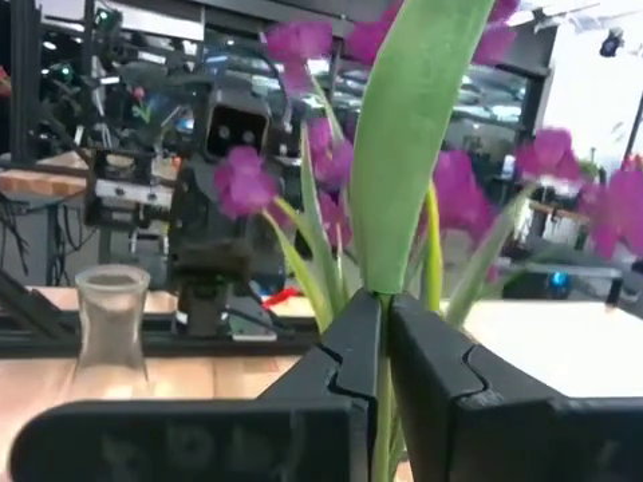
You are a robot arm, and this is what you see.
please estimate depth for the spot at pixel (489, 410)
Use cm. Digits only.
4.7

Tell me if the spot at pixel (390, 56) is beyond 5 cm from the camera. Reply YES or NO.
YES

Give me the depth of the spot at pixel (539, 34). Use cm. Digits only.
441.6

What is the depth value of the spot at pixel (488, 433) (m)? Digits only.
0.046

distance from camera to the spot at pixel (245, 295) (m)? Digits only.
0.527

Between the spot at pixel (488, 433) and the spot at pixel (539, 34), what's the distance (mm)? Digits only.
5411

